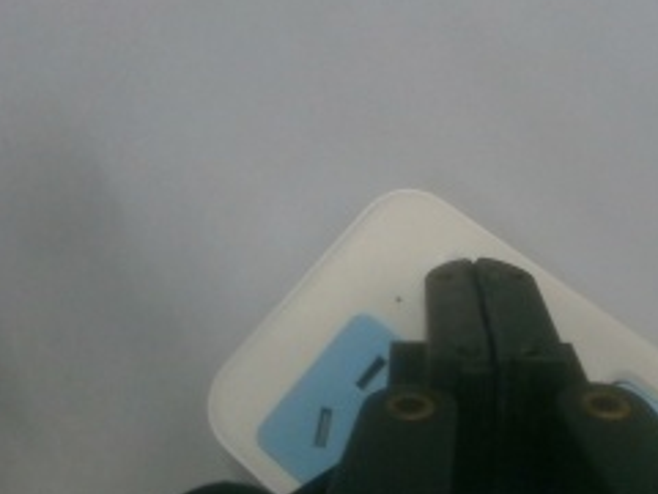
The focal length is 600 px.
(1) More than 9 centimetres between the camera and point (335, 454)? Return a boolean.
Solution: True
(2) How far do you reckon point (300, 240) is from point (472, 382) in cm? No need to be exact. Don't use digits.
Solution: Ten centimetres
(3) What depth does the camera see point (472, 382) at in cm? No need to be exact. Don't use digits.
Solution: Eight centimetres
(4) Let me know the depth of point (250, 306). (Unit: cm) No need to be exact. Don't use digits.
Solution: Sixteen centimetres
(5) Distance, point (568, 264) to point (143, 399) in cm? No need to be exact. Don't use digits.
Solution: Twelve centimetres
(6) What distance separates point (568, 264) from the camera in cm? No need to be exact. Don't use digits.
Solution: Fifteen centimetres
